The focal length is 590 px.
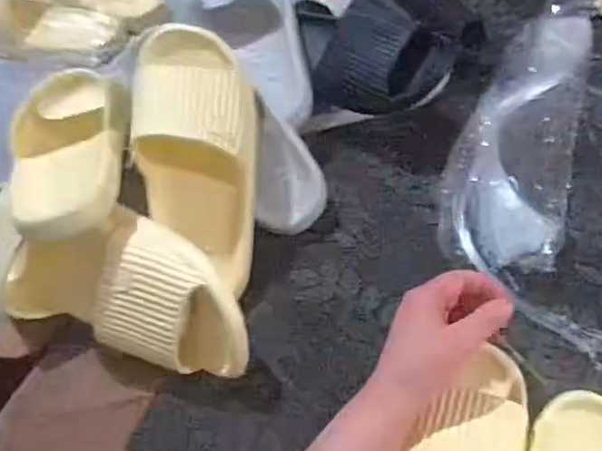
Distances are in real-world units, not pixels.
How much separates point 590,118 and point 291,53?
1.154ft

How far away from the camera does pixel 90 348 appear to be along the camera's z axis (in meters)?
0.548

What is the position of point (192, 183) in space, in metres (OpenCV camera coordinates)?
(-0.093, -0.036, 0.524)

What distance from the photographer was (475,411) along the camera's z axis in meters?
0.428

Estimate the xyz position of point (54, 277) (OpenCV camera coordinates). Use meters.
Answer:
(-0.212, 0.045, 0.528)

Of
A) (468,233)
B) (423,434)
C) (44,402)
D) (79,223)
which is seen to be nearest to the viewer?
(423,434)

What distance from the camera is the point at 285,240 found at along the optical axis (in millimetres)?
597

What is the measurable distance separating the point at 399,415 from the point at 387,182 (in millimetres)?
276

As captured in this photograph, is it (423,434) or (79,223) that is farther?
(79,223)

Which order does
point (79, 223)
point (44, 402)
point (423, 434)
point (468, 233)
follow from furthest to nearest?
point (468, 233) > point (44, 402) > point (79, 223) > point (423, 434)

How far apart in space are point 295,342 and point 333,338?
0.112 ft

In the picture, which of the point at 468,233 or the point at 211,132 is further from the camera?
the point at 468,233

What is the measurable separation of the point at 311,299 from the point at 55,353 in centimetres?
23.1

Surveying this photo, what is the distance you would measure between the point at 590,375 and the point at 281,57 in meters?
0.442

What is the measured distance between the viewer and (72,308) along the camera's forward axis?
1.755 ft

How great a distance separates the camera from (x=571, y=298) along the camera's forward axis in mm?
526

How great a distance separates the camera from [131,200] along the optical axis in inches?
20.72

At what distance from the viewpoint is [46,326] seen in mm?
531

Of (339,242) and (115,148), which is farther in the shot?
(339,242)

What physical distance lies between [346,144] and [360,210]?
8.7 cm

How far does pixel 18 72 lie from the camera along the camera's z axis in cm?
82.3

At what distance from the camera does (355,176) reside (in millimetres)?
636

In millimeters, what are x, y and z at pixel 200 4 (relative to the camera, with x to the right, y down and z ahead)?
(-116, -257, 703)
